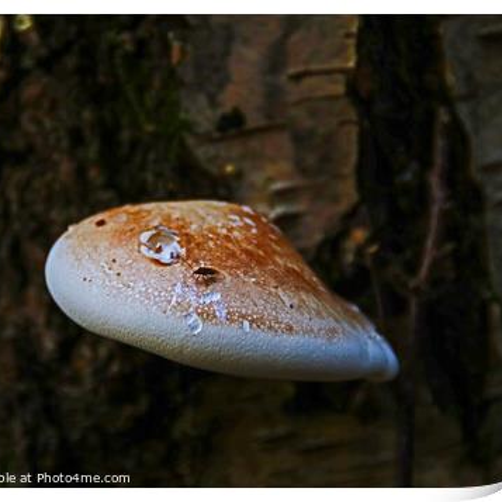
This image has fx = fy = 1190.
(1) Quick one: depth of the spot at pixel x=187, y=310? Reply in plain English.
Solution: About 30.7 cm.
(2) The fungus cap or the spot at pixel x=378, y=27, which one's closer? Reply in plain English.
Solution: The fungus cap, it seems.
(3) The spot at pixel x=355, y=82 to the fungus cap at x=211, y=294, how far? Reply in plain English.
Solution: About 9.7 cm apart.
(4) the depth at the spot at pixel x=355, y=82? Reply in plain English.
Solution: About 36.8 cm from the camera.
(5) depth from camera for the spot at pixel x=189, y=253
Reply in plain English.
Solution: The camera is 31.9 cm from the spot at pixel x=189, y=253.
